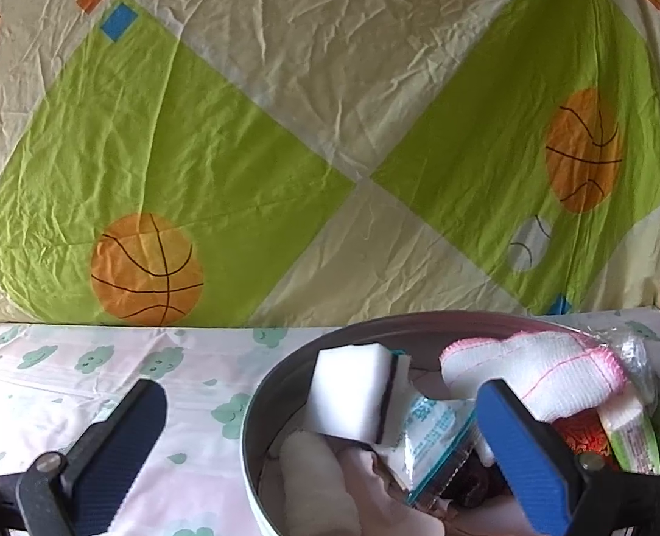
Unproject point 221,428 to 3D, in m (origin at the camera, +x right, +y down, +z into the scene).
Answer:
(-0.084, 0.125, 0.263)

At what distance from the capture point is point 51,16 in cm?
28.2

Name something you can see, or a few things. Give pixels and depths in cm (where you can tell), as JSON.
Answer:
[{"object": "round tin", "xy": [270, 518]}, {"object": "rolled-up white cloth", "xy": [319, 499], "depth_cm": 15.4}]

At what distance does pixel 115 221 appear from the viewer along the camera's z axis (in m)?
0.36

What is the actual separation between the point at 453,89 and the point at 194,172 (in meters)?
0.28

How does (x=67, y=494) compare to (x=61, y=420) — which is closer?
(x=67, y=494)

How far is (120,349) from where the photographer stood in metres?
0.38

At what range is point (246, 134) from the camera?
0.35 metres

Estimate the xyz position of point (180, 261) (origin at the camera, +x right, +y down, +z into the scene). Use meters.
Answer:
(-0.165, -0.007, 0.389)

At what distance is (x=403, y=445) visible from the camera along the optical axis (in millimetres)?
177

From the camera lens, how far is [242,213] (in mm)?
376

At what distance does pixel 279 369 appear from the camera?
219mm

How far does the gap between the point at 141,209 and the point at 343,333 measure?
0.26 meters

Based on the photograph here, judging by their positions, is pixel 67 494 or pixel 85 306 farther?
pixel 85 306

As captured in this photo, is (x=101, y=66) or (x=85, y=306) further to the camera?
(x=85, y=306)

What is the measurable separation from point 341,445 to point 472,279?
0.30 metres

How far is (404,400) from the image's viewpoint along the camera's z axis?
0.19 m

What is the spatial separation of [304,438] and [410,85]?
33.4 cm
